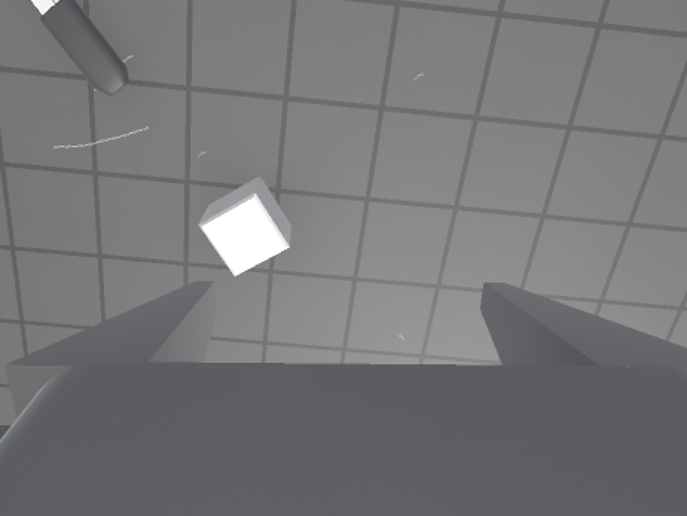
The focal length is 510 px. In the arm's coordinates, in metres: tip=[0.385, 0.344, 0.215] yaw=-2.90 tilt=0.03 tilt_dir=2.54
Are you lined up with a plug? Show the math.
Plug: at (76, 33)
Where the gripper would land: (329, 180)
Offset right in the image ~ -0.112 m
Offset up in the image ~ 0.071 m
Image right, in the arm's axes = (cos(yaw), sin(yaw)) = (cos(-2.90), sin(-2.90)) = (-0.971, -0.239)
Image up, in the arm's axes = (-sin(yaw), cos(yaw)) = (0.239, -0.971)
Move = offset right * image right + offset up * image up = -0.112 * (-0.971, -0.239) + 0.071 * (0.239, -0.971) = (0.126, -0.042) m
Target = tip + move = (0.385, 0.344) + (0.126, -0.042) = (0.511, 0.302) m
Distance to move = sqrt(0.126**2 + (-0.042)**2) = 0.133 m
Lined up (within 0.02 m)? 0.133 >= 0.02, so no
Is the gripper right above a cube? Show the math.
Cube: at (246, 226)
Where the gripper would land: (329, 180)
Offset right in the image ~ -0.039 m
Offset up in the image ~ -0.013 m
Image right, in the arm's axes = (cos(yaw), sin(yaw)) = (cos(-2.90), sin(-2.90)) = (-0.971, -0.239)
Image up, in the arm's axes = (-sin(yaw), cos(yaw)) = (0.239, -0.971)
Move = offset right * image right + offset up * image up = -0.039 * (-0.971, -0.239) + (-0.013) * (0.239, -0.971) = (0.035, 0.022) m
Target = tip + move = (0.385, 0.344) + (0.035, 0.022) = (0.420, 0.366) m
Distance to move = sqrt(0.035**2 + 0.022**2) = 0.041 m
Lined up (within 0.02 m)? 0.041 >= 0.02, so no
